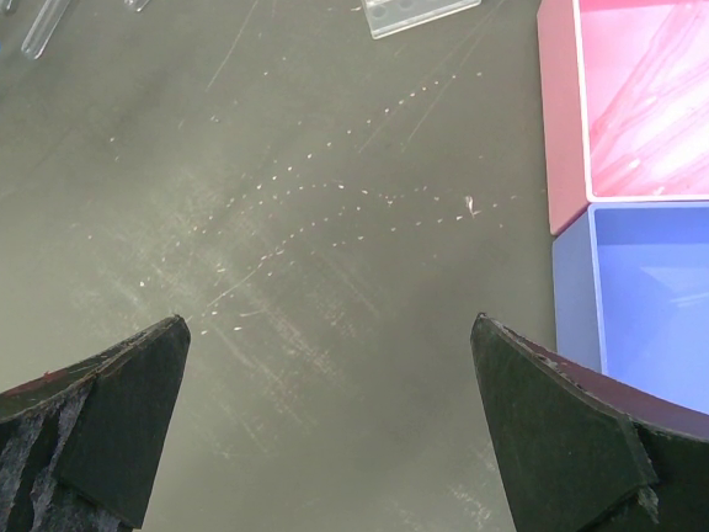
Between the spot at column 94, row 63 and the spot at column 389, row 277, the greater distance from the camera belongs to the spot at column 94, row 63.
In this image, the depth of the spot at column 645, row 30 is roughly 30 cm.
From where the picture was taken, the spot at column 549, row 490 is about 10 cm away.
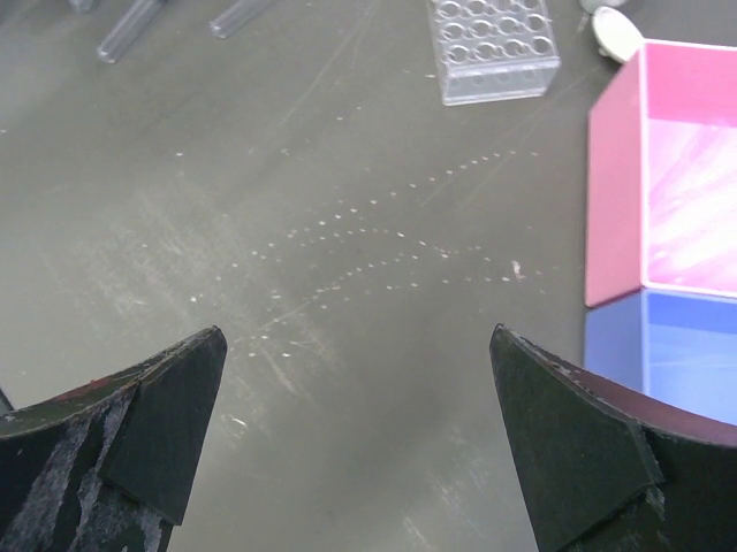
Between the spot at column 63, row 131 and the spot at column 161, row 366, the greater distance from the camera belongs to the spot at column 63, row 131.
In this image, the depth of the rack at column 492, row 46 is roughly 31 cm.
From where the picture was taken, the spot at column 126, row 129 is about 34 cm away.
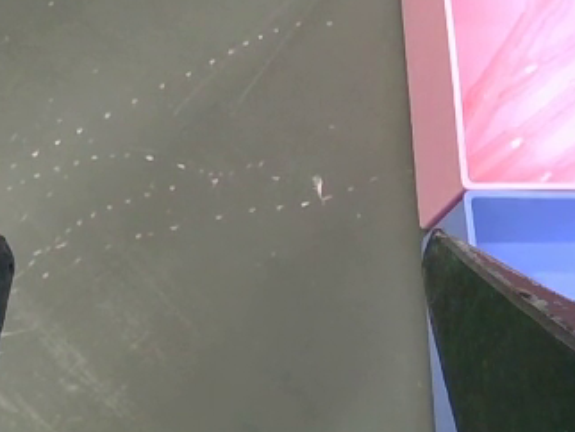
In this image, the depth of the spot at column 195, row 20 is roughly 35 cm.
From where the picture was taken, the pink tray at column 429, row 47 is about 30 cm away.
